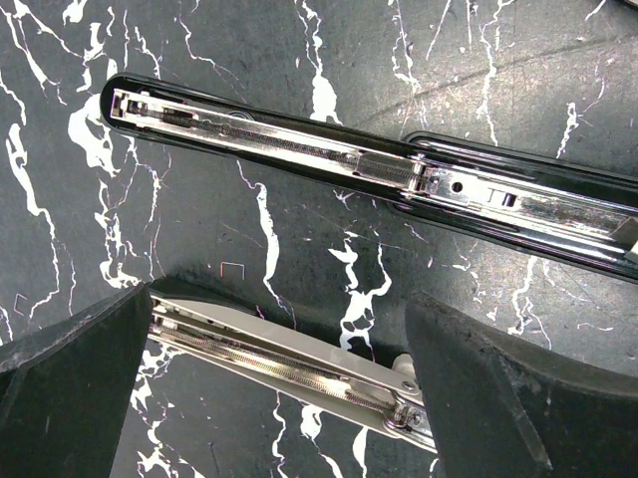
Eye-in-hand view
<question>Depth estimate for the point at (209, 67), please.
Options: 20.0 cm | 30.5 cm | 46.3 cm | 70.3 cm</question>
<answer>20.0 cm</answer>
<question>The point at (203, 298) vs the point at (502, 119): how much deeper into the scene is the first?
Options: 2.1 cm | 3.3 cm</question>
<answer>3.3 cm</answer>
<question>Distance of the point at (198, 114) from the lens?
Options: 18.8 cm | 8.1 cm | 12.3 cm | 5.3 cm</question>
<answer>18.8 cm</answer>
<question>Looking at this photo, what's the depth of the point at (626, 76)?
Options: 35.2 cm | 17.2 cm</question>
<answer>17.2 cm</answer>
<question>What's the length of the vector from the point at (502, 119) to the point at (203, 298)?
Options: 10.2 cm | 15.9 cm</question>
<answer>15.9 cm</answer>
